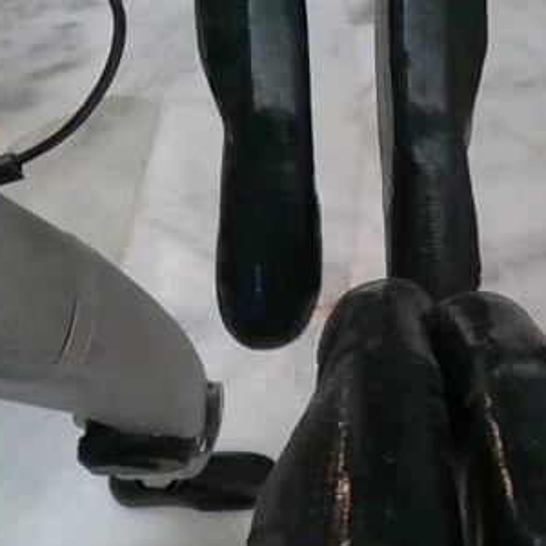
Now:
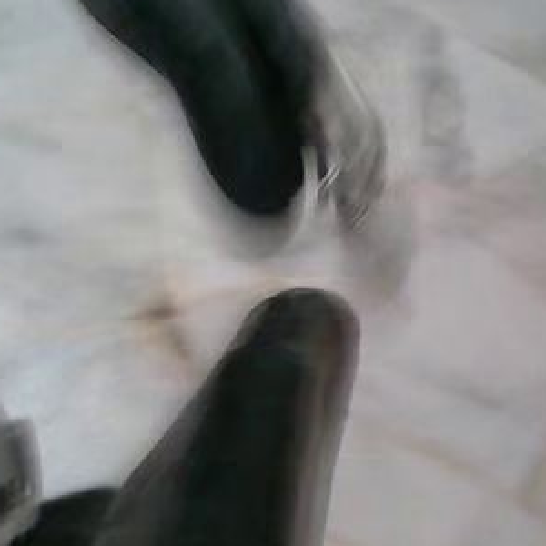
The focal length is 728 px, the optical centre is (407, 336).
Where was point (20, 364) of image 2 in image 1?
[210, 324]
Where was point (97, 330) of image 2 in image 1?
hidden
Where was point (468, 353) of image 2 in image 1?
out of view
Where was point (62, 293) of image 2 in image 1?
hidden
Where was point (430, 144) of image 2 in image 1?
out of view
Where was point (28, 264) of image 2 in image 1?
hidden
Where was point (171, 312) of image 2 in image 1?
hidden
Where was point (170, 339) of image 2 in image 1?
hidden
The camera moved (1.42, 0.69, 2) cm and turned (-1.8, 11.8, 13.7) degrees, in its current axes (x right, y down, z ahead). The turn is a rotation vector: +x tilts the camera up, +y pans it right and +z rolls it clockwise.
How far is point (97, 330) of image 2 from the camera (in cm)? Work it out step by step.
Same point in image 1: hidden, so can't triangulate
Depth by eye ≈ 92.0 cm
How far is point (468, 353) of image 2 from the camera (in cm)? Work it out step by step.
Same point in image 1: out of view, so can't triangulate
Depth by eye ≈ 98.1 cm
